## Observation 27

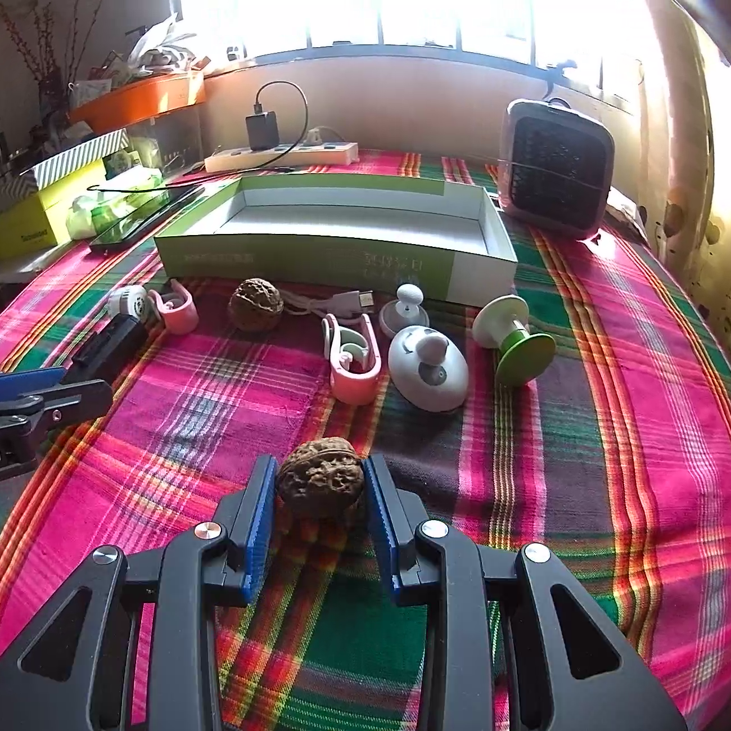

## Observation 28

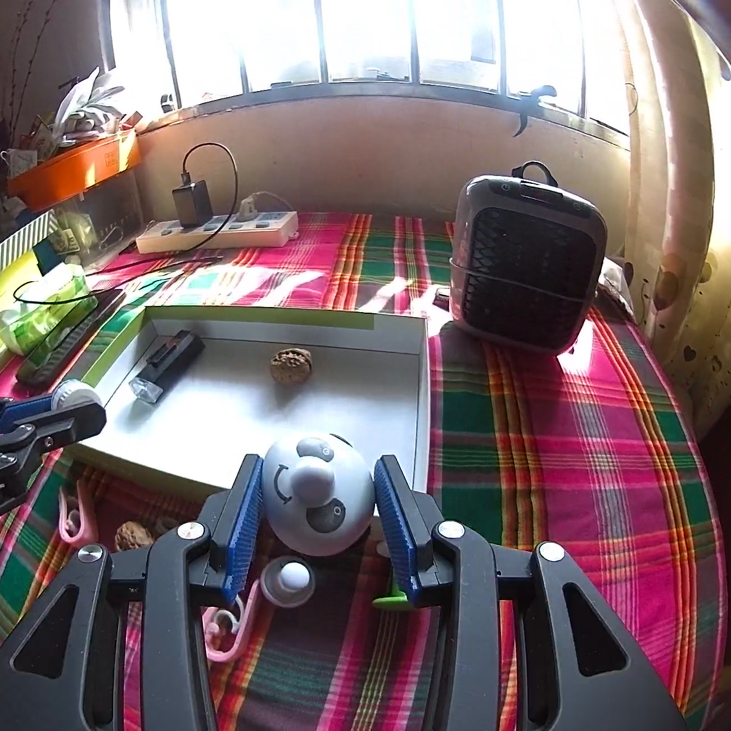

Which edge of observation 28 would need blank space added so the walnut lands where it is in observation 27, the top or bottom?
top
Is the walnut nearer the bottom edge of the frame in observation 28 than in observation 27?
no
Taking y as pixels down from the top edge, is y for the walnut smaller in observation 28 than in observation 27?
yes
